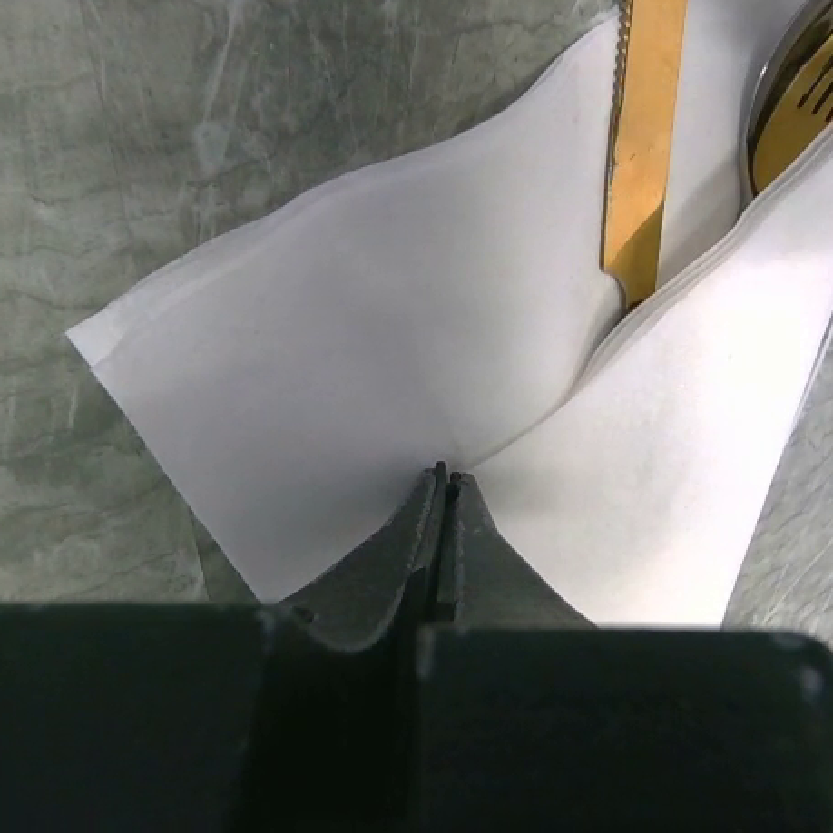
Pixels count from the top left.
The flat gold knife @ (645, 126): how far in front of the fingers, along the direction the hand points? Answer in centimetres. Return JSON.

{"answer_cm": 6}

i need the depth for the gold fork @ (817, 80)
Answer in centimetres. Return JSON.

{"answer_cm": 16}

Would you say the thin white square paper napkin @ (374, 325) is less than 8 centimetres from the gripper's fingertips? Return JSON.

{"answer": true}

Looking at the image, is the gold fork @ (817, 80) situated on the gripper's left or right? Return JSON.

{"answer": "right"}

